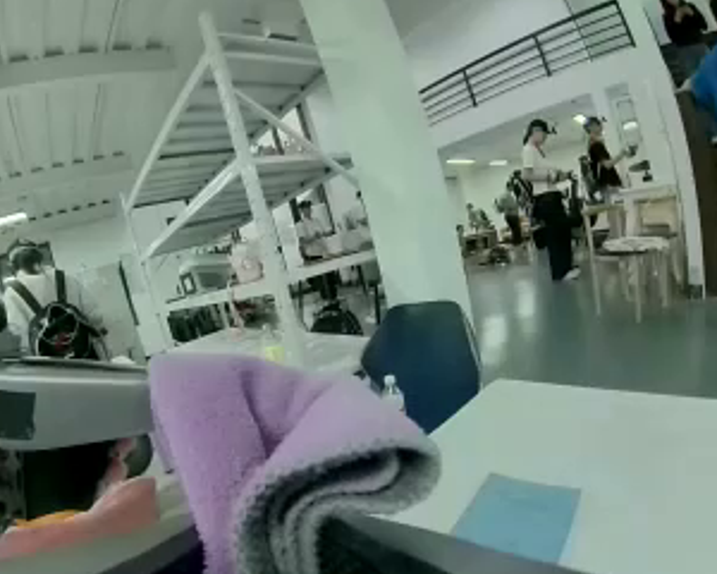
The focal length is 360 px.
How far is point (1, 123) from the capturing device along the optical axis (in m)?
1.96

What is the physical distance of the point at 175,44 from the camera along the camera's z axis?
223.2 cm

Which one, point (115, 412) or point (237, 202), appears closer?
point (115, 412)

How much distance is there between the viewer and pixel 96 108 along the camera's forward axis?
2.51m

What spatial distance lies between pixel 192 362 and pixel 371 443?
6.4cm

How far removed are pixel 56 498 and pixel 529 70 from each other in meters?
7.17

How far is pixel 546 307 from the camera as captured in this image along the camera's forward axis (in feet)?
9.39

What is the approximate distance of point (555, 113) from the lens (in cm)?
547.5

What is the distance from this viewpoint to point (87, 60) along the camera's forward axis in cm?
182.2

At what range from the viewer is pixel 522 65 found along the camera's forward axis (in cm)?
559.4

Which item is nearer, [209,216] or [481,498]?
[481,498]

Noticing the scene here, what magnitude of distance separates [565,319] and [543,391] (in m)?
2.01

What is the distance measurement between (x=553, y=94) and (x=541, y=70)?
0.47m

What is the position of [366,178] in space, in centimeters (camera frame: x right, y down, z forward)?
(3.9, -40.8, 137.1)

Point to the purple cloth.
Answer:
(264, 450)

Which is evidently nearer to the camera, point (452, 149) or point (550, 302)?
point (550, 302)

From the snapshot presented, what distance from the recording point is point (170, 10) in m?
1.90

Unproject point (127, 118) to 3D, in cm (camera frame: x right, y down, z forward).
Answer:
(-209.1, -169.6, 287.1)
